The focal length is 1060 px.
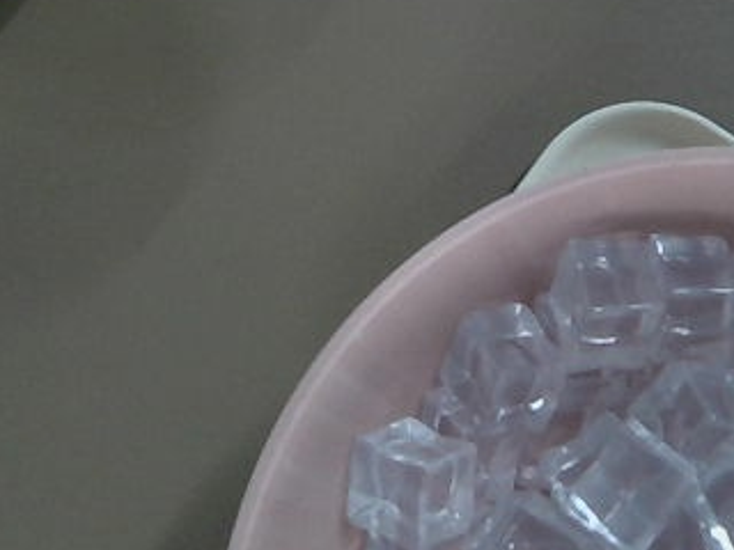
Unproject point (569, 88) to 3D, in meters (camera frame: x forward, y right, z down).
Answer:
(0.318, 0.062, -0.057)

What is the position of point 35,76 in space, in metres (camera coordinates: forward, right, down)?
(0.346, -0.103, -0.063)

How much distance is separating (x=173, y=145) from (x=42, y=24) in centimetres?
6.0

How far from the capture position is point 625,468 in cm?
23.6

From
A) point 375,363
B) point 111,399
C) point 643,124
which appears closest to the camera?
point 375,363

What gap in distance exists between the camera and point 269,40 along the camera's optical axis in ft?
1.103

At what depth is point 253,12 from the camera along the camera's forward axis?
338mm

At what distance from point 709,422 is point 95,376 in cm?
18.2

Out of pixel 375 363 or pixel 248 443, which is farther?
pixel 248 443

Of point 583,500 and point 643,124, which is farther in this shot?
point 643,124

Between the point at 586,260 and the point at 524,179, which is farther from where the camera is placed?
the point at 524,179

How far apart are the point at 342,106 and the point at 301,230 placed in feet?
0.133

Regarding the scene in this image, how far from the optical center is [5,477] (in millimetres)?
328

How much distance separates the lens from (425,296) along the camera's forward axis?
22.6 cm

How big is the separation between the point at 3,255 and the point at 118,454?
0.071m

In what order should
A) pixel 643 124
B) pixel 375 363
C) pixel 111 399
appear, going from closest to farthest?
pixel 375 363, pixel 643 124, pixel 111 399

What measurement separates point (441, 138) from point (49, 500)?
0.512ft

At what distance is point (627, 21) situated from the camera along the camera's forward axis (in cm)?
31.8

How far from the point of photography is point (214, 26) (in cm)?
34.0

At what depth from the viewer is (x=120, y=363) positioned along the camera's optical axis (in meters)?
0.328

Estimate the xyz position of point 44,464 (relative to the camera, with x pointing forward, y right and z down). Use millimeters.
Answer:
(327, -93, 55)

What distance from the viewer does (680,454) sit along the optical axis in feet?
0.779

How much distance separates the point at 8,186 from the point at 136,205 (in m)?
0.041
